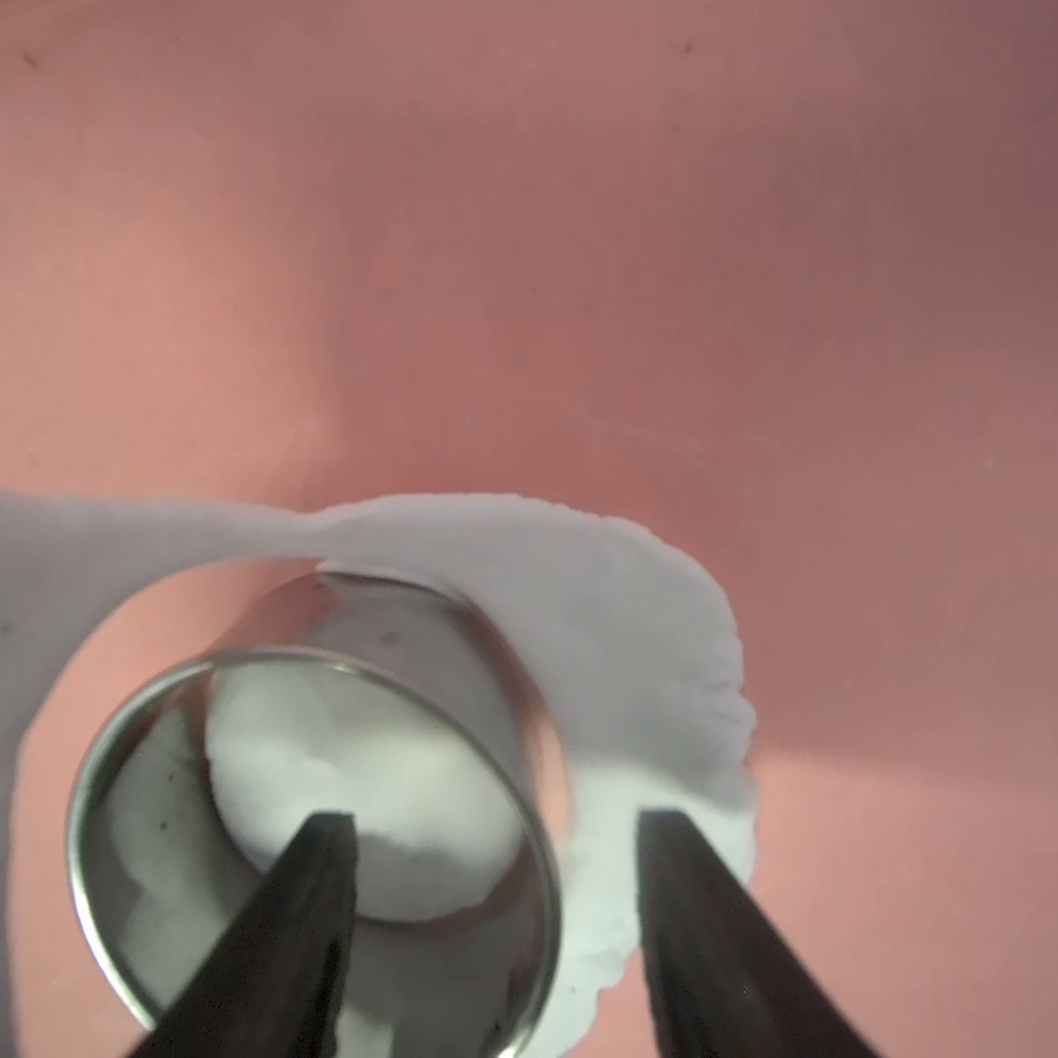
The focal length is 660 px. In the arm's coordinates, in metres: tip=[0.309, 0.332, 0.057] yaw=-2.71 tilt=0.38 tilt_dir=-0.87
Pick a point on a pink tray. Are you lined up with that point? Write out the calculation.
Pink tray: pixel (818, 225)
Spot straight below the gripper: (463, 777)
Gap right in the image ≈ 0.058 m
Gap up in the image ≈ 0.089 m
Image right, in the arm's axes = (cos(yaw), sin(yaw)) = (cos(-2.71), sin(-2.71)) = (-0.908, -0.418)
Image up, in the arm's axes = (-sin(yaw), cos(yaw)) = (0.418, -0.908)
Move = gap right × image right + gap up × image up = 0.058 × (-0.908, -0.418) + 0.089 × (0.418, -0.908) = (-0.015, -0.105) m
New position = tip + move = (0.309, 0.332) + (-0.015, -0.105) = (0.294, 0.227) m
Distance to move = √((-0.015)² + (-0.105)²) = 0.106 m
Lined up (within 0.02 m)? 0.106 ≥ 0.02, so no
